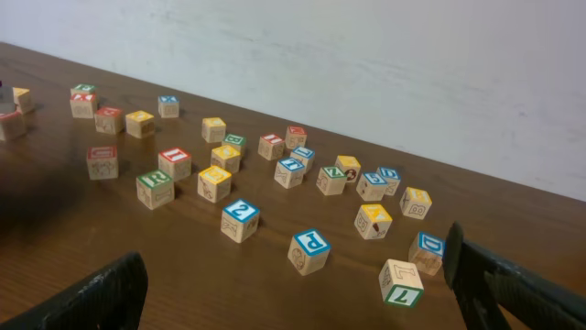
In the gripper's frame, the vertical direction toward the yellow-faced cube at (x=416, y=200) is down.
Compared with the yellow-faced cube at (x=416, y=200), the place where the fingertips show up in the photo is lower.
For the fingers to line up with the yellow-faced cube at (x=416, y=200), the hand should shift 17.1 cm to the right.
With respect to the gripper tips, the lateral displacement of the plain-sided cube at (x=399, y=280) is 10.2 cm to the right.
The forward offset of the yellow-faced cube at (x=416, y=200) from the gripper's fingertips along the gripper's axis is 28.0 cm.
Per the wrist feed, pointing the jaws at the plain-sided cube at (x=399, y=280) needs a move down.
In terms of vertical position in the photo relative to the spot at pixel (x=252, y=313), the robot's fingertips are further up.
